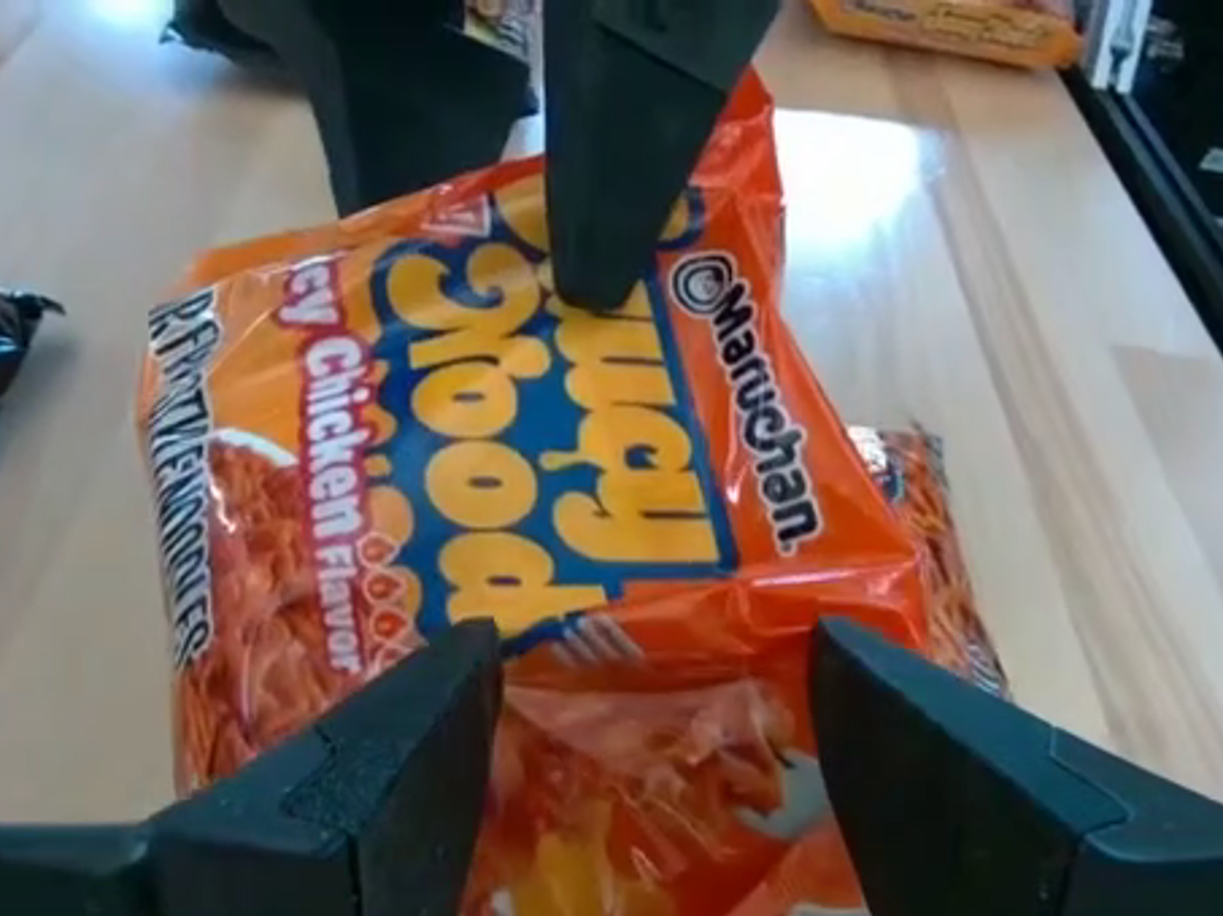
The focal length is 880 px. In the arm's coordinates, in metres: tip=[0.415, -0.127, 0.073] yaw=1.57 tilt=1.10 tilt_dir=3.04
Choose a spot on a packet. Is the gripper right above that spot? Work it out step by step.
Packet: at (508, 514)
Spot straight below the gripper: (647, 648)
Error right in the picture ≈ -0.019 m
Error up in the picture ≈ 0.017 m
Picture right, in the arm's axes = (cos(yaw), sin(yaw)) = (cos(1.57), sin(1.57)) = (0.001, 1.000)
Picture up, in the arm's axes = (-sin(yaw), cos(yaw)) = (-1.000, 0.001)
Move = error right * picture right + error up * picture up = -0.019 * (0.001, 1.000) + 0.017 * (-1.000, 0.001) = (-0.017, -0.019) m
Target = tip + move = (0.415, -0.127) + (-0.017, -0.019) = (0.398, -0.146) m
Distance to move = sqrt((-0.017)^2 + (-0.019)^2) = 0.025 m
Lined up (within 0.02 m)? 0.025 >= 0.02, so no
